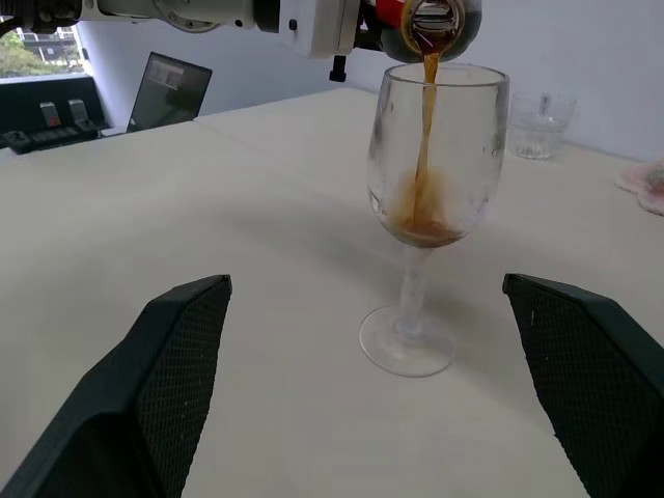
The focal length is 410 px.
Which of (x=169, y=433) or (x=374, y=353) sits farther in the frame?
(x=374, y=353)

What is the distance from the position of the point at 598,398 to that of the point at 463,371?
212mm

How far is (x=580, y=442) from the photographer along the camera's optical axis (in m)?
0.073

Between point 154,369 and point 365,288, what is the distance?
0.932 feet

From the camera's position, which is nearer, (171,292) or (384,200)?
(171,292)

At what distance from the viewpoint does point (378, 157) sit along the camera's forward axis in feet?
0.665

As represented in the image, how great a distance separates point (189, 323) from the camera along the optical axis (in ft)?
0.246

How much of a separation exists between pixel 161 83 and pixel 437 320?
0.965 meters

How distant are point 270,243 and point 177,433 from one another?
1.081 feet

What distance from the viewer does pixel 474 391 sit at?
10.04 inches

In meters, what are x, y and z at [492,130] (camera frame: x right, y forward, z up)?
(0.075, 0.181, 0.054)

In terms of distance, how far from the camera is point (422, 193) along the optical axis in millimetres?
196

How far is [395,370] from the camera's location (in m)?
0.268

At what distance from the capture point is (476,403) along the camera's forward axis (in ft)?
0.813

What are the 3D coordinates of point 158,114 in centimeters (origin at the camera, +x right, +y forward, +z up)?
(-40.4, 98.6, 33.1)

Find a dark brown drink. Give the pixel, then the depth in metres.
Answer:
(424, 157), 0.185 metres

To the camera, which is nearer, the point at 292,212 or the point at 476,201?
the point at 476,201

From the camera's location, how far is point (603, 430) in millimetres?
67
